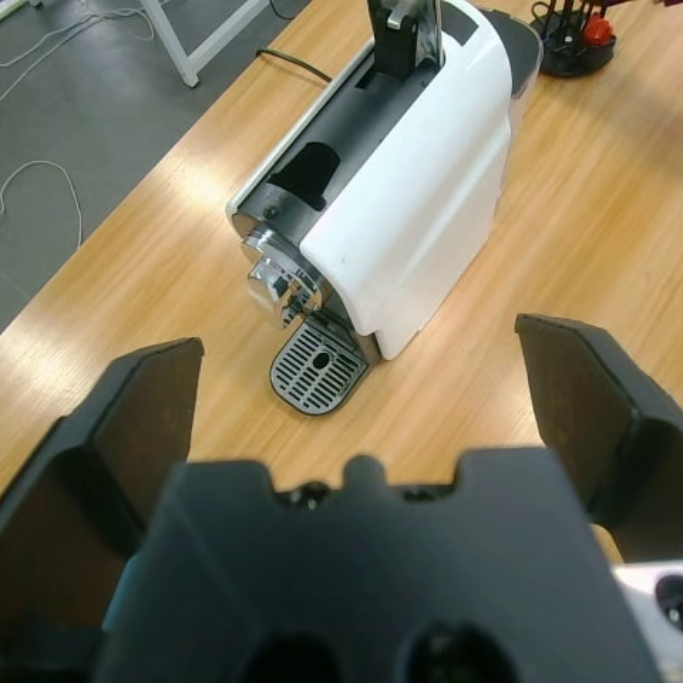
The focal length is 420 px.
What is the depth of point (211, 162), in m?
0.54
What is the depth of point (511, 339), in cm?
41.7
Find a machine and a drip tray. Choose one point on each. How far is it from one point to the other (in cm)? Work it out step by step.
Machine: at (362, 219), depth ~ 24.0 cm
Drip tray: at (315, 373), depth ~ 41.4 cm
Difference across the image ~ 10.0 cm
Depth difference = 41.4 - 24.0 = 17.4 cm
Total distance = sqrt(difference across the image**2 + depth difference**2) = sqrt(10.0**2 + 17.4**2) = 20.1 cm
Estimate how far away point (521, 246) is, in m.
0.44
